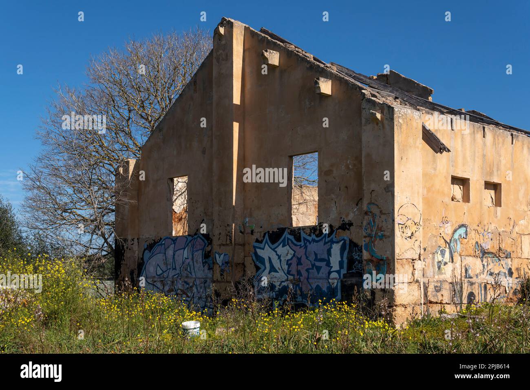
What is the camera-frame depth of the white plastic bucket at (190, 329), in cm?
918.0
